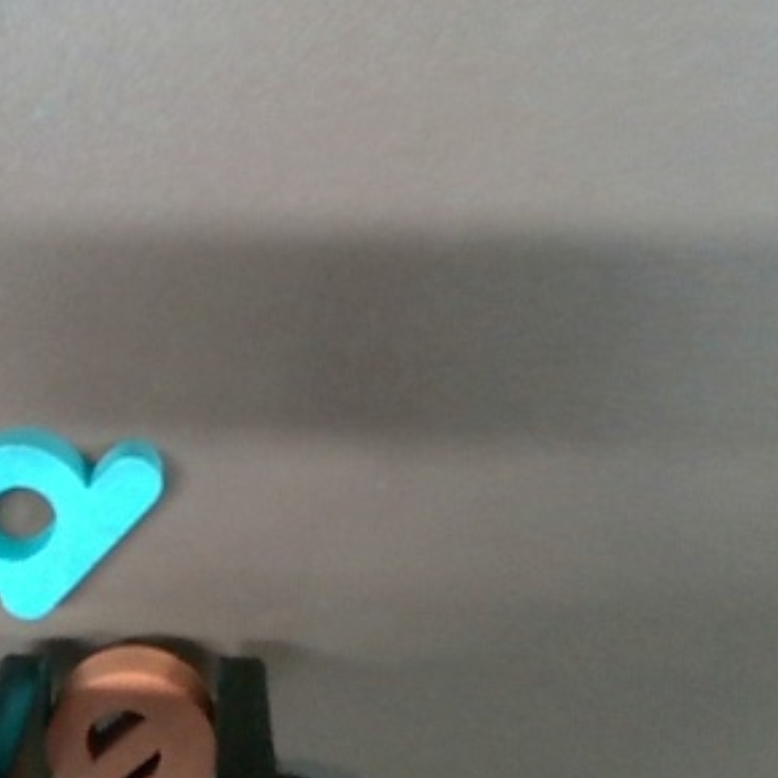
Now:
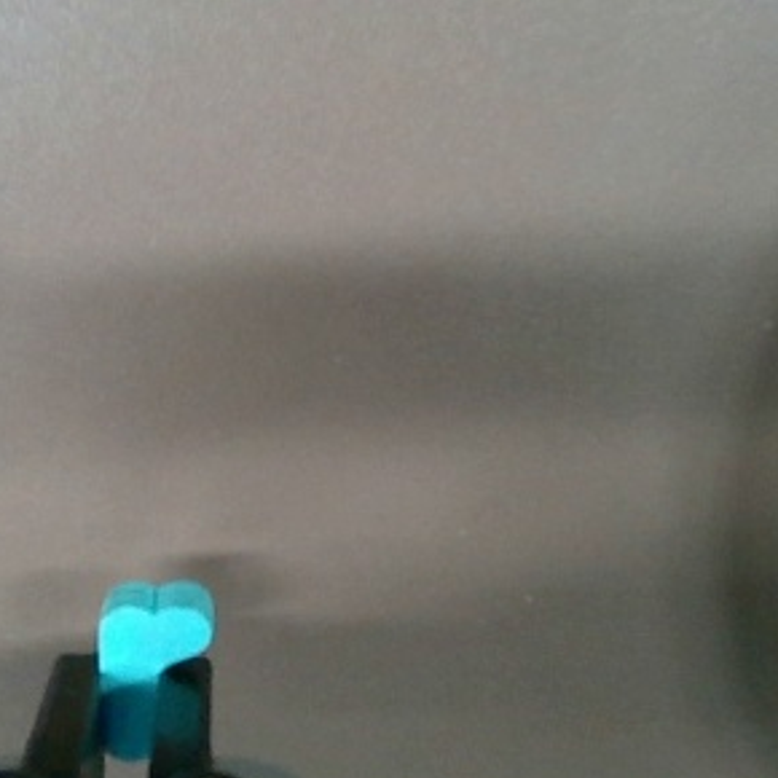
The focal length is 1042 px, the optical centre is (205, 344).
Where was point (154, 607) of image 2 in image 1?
out of view
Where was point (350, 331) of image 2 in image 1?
[575, 601]
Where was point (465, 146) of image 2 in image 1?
[735, 435]
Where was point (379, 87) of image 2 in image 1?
[660, 363]
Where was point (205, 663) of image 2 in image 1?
on the gripper
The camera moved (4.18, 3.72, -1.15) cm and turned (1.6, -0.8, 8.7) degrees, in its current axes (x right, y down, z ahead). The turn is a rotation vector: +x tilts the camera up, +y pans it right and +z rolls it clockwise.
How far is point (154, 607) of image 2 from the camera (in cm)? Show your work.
Match in image 1: out of view, so can't triangulate
Depth by eye ≈ 15.0 cm
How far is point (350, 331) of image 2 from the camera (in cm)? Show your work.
Match in image 1: (575, 601)
Lens distortion: small
Corrected for the turn = (575, 601) rotated by (-1.6, 0.8, -8.7) degrees = (631, 572)
Disparity in x = 631 − 350 = 281 px
Pixels from centre = 631 − 205 = 426 px
Depth = (focal length × move right − pixels from centre × move ahead) / disparity = (1042 × 4.18 − 426 × (-1.15)) / 281 = (4355.56 − (-489.9)) / 281 = 4845.46 / 281 = 17.2 cm
